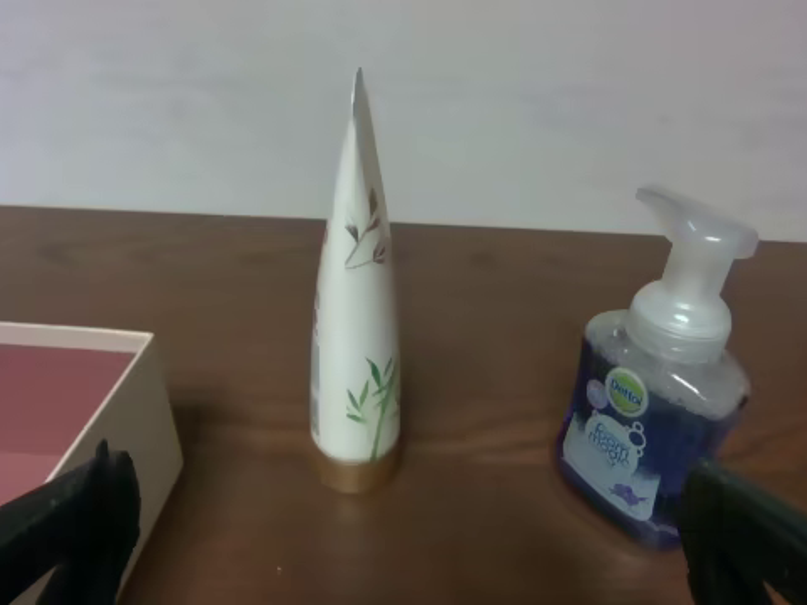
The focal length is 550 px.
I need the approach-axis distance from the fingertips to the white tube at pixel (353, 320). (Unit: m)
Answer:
0.148 m.
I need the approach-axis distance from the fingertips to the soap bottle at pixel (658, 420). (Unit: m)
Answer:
0.129 m.
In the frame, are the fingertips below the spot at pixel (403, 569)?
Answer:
No.
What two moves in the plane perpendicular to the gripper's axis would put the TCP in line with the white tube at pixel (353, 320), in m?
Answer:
Left 0.025 m, then down 0.039 m.
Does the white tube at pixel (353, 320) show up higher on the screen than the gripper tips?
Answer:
Yes.
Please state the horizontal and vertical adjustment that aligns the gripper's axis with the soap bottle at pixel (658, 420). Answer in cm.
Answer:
Right 11.2 cm, then down 8.0 cm.
